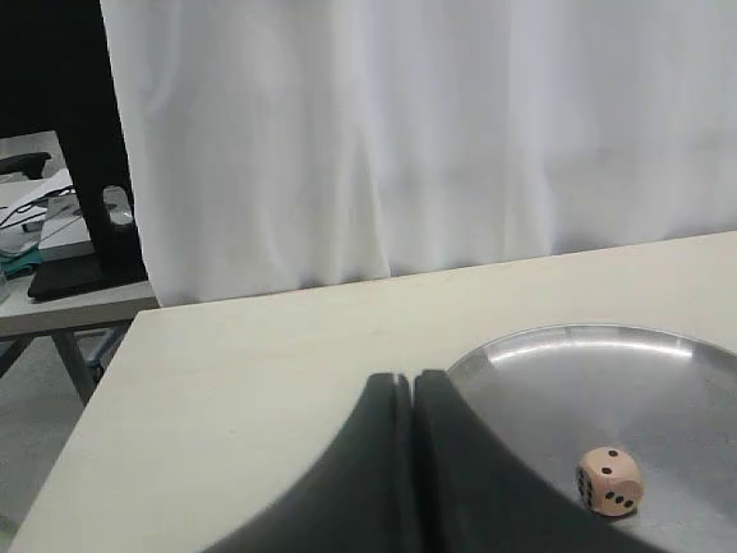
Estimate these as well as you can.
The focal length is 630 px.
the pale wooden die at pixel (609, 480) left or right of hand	right
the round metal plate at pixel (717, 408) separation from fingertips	0.399 m
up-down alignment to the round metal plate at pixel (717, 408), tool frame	down by 0.171 m
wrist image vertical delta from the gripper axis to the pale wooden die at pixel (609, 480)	down by 0.160 m
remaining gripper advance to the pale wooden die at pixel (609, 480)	0.193 m
